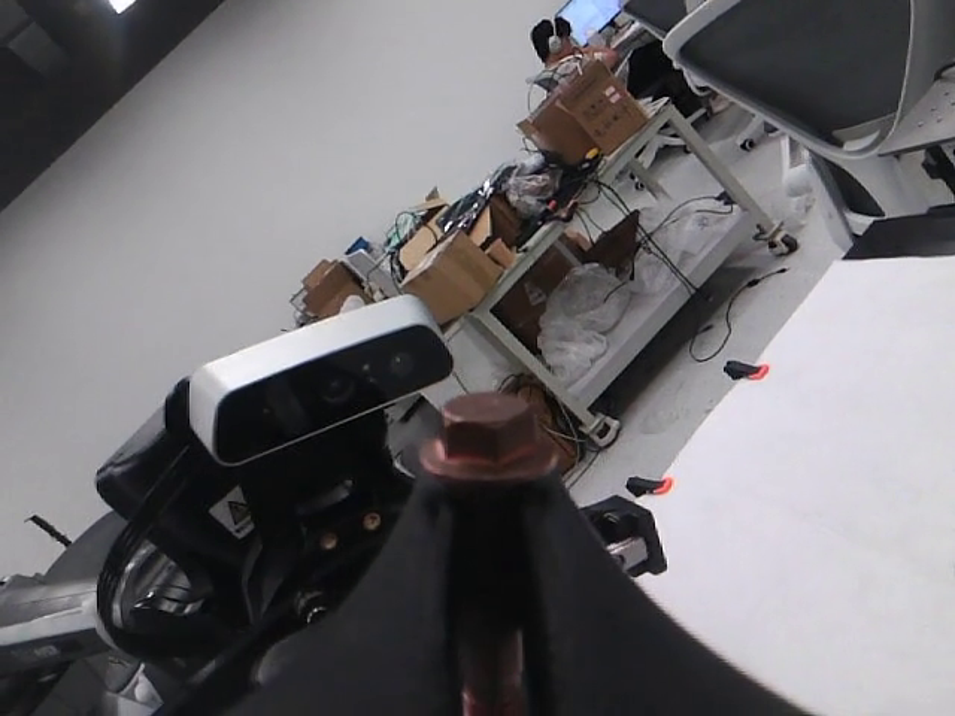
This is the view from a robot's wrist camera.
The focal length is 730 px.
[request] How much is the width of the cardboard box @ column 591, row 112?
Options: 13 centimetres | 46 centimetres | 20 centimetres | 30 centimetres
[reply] 30 centimetres
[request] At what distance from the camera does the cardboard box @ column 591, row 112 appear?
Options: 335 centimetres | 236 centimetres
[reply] 236 centimetres
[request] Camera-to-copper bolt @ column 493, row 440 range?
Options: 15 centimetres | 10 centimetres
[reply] 10 centimetres
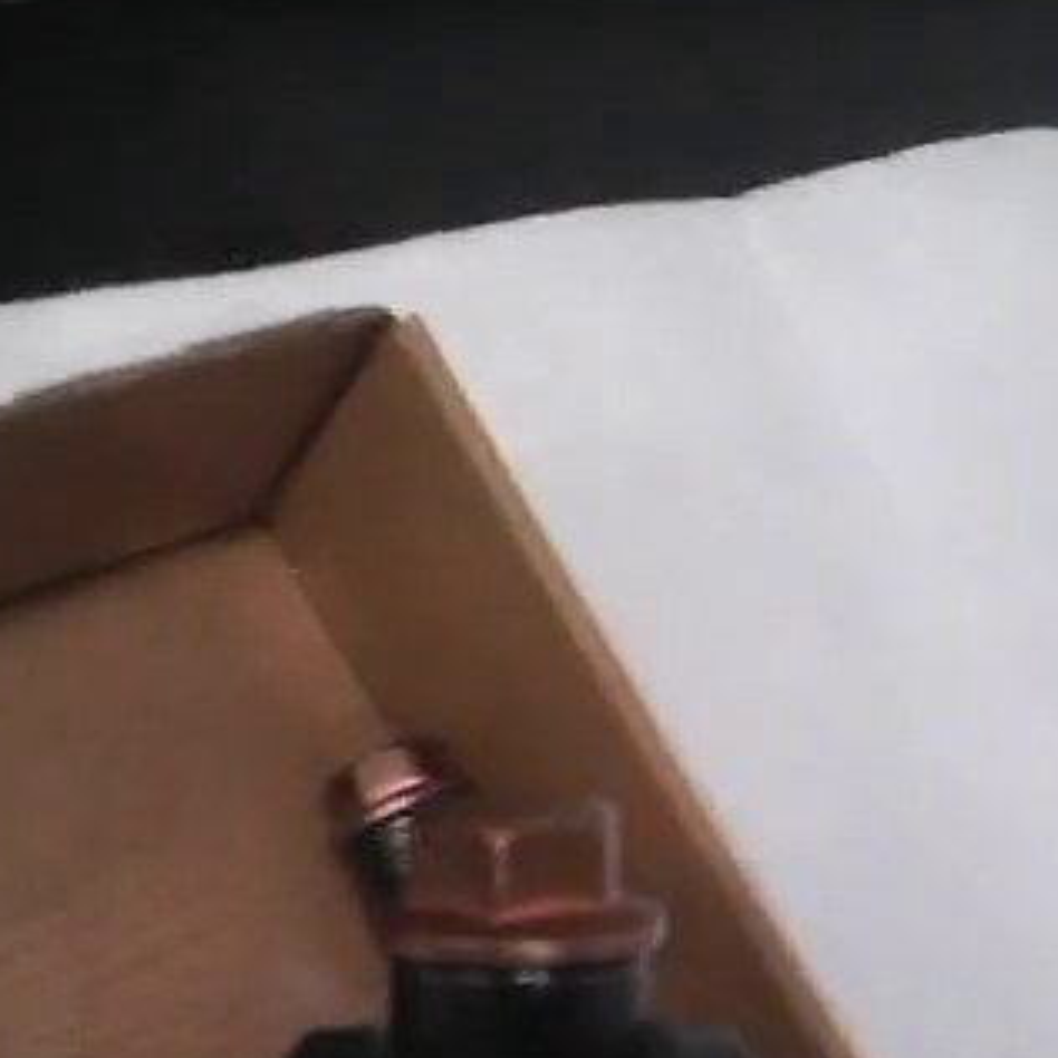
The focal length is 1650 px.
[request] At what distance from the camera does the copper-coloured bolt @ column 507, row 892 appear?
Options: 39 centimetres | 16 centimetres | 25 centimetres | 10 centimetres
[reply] 10 centimetres
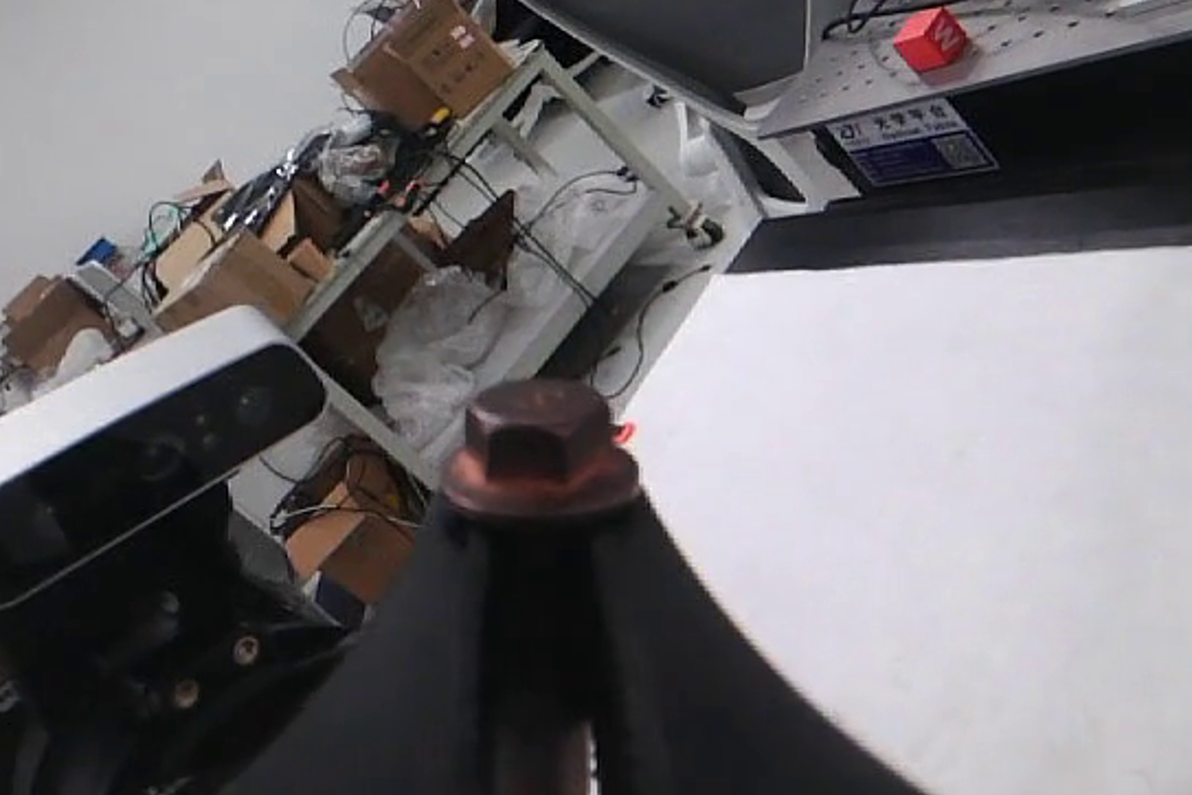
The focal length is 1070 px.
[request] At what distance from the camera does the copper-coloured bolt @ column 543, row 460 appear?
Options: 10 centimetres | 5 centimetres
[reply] 10 centimetres
